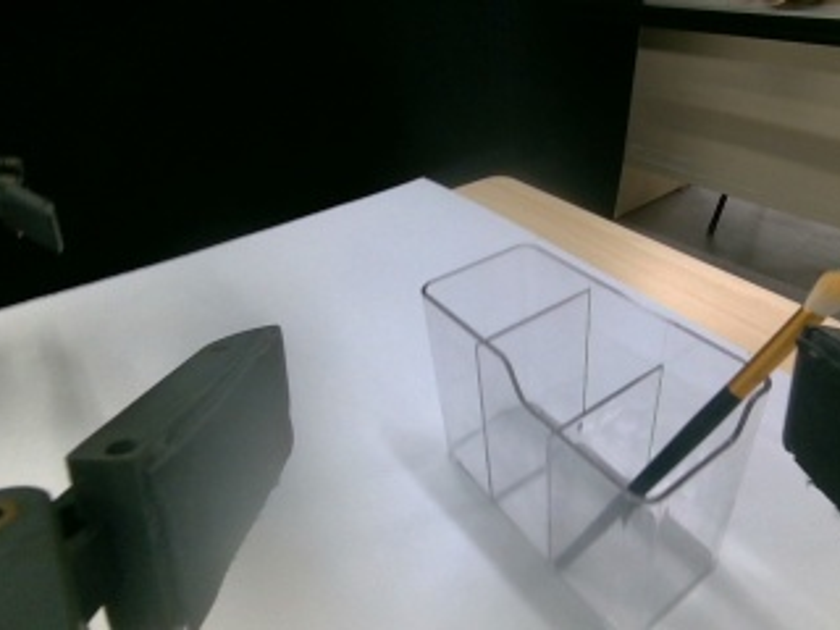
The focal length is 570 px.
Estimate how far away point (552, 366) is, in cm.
25.0
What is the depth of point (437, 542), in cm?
25.3
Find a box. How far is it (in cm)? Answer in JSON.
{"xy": [578, 376], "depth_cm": 26.3}
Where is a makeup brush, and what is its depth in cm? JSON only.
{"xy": [833, 295], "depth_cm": 16.4}
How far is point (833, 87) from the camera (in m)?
1.20
